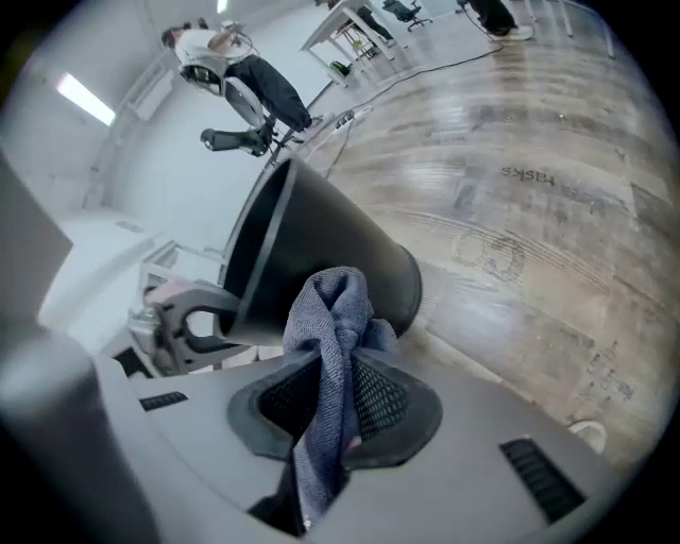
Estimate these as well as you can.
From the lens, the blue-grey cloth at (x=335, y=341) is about 0.095 meters away.
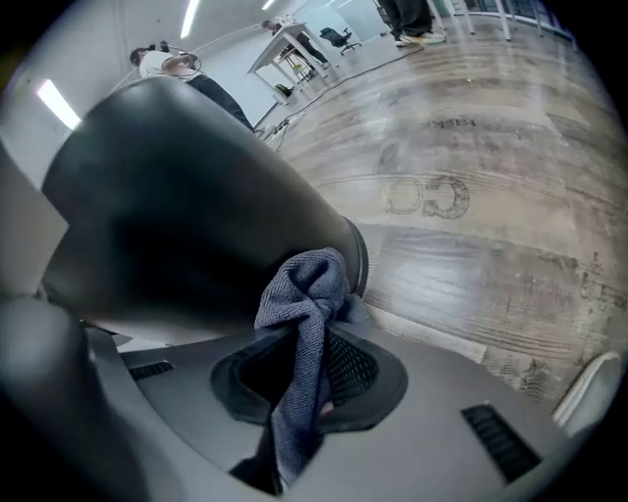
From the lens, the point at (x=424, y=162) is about 0.175 meters away.
